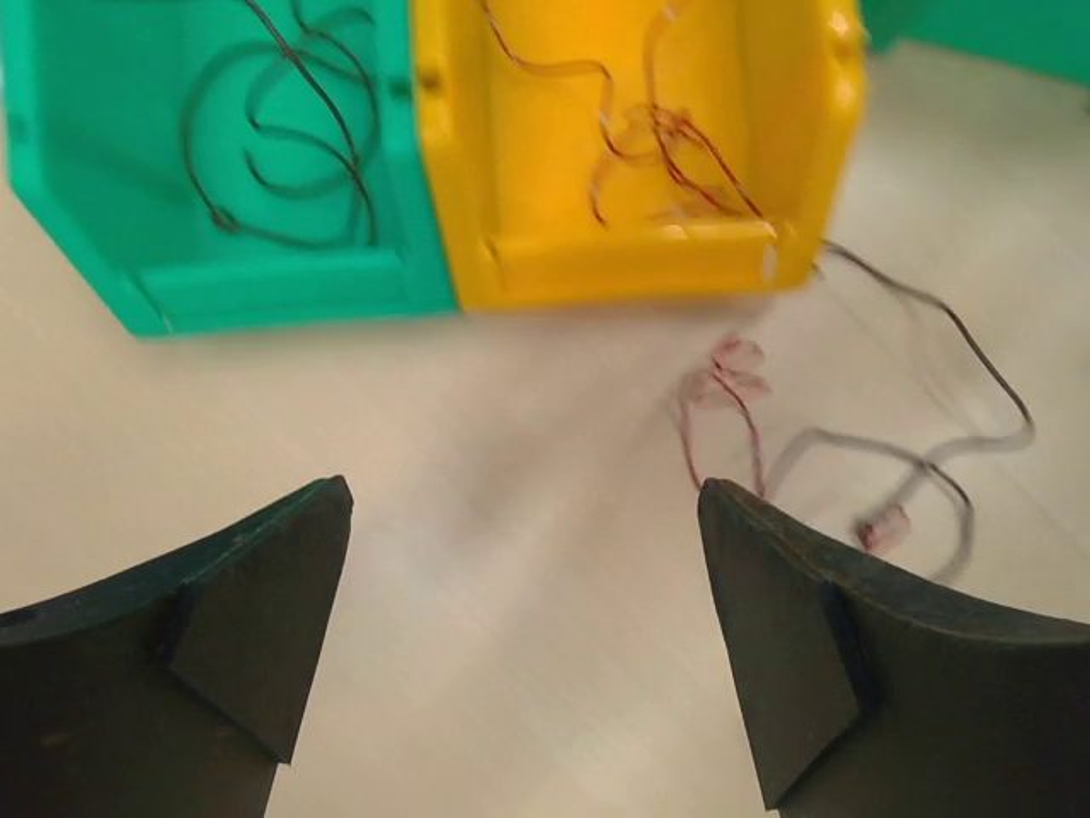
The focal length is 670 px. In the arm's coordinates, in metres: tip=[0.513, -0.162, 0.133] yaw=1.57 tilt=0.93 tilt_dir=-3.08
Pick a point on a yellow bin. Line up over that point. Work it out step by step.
Yellow bin: at (762, 72)
Going straight down, the gripper lands at: (560, 471)
Gap right in the image ≈ 0.072 m
Gap up in the image ≈ 0.136 m
Image right, in the arm's axes = (cos(yaw), sin(yaw)) = (cos(1.57), sin(1.57)) = (0.001, 1.000)
Image up, in the arm's axes = (-sin(yaw), cos(yaw)) = (-1.000, 0.001)
Move = gap right × image right + gap up × image up = 0.072 × (0.001, 1.000) + 0.136 × (-1.000, 0.001) = (-0.136, 0.072) m
New position = tip + move = (0.513, -0.162) + (-0.136, 0.072) = (0.377, -0.090) m
Length of the move = √((-0.136)² + 0.072²) = 0.154 m
Lined up before moving (within 0.02 m)? 0.154 ≥ 0.02, so no
